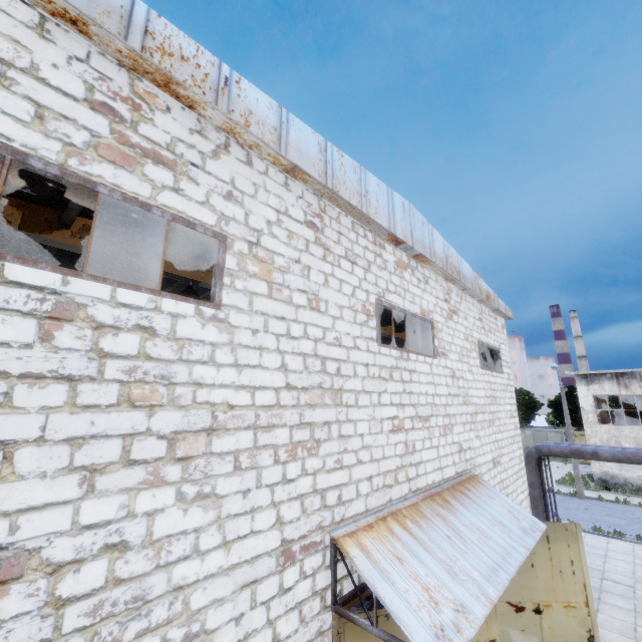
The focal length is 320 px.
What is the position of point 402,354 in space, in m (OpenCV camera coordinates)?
(1.86, 0.76, 7.30)

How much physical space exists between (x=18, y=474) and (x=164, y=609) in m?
1.87

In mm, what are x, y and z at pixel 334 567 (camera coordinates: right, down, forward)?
(196, 3566, 4648)

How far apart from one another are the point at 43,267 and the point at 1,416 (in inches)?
50.2

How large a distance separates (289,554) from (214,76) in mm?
6353

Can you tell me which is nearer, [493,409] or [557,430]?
[493,409]

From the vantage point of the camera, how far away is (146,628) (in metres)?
2.96

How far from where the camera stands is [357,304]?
20.7 feet

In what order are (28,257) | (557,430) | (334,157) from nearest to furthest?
(334,157), (28,257), (557,430)

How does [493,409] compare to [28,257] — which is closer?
[28,257]

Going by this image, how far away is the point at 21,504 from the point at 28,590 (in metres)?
0.64

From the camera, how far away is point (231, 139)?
15.2 ft

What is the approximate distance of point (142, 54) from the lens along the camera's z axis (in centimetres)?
355

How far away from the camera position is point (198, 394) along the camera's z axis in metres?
3.67

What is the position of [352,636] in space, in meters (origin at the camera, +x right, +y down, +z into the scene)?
(0.46, 4.55, 4.62)

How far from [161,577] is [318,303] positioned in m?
3.94

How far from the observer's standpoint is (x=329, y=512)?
191 inches

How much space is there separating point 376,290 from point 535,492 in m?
15.0

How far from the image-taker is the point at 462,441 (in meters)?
8.98

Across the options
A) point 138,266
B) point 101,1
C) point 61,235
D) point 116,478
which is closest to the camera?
point 116,478

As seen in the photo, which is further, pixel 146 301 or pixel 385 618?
pixel 385 618

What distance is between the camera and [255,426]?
415 centimetres

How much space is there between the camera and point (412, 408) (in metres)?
7.23
